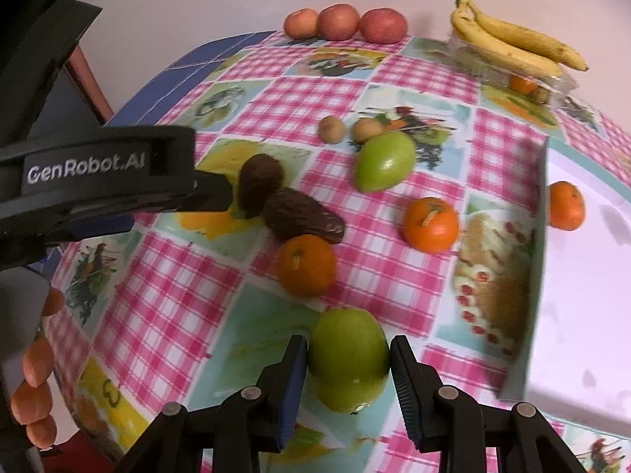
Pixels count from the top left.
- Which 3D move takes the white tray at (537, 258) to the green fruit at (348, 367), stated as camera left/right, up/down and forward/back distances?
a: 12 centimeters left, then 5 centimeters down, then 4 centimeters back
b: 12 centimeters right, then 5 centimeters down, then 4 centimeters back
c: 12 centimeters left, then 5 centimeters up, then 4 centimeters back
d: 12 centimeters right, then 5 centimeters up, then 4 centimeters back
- a
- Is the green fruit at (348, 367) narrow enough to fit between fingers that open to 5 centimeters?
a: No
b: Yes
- b
